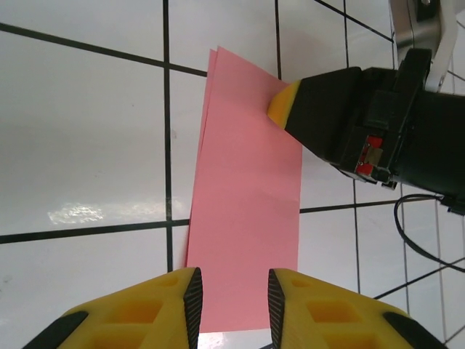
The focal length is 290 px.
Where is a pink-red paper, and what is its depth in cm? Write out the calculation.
Pixel: (244, 214)
Endpoints: (238, 330), (251, 64)
Size in pixels = sqrt((251 - 238)^2 + (330 - 64)^2) = 266 px
Physical size ≈ 19.7 cm
Distance from the camera = focal length * physical size / size in pixels = 290 * 19.7 / 266 = 21.5 cm
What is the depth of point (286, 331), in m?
0.066
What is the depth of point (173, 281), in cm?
8.0
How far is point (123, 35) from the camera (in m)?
0.168
